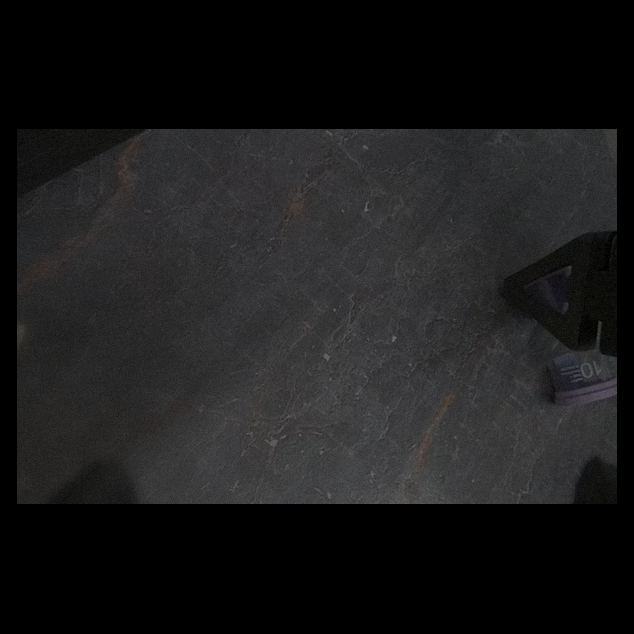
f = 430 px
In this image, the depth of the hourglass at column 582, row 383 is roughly 13.5in.
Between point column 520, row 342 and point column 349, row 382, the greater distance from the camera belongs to point column 520, row 342.
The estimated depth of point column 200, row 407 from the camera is 10.4in.
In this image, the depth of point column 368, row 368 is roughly 11.9in.
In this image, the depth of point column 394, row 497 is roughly 11.3in.
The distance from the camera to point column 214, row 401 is 10.5in.
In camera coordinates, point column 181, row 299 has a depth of 10.8in.
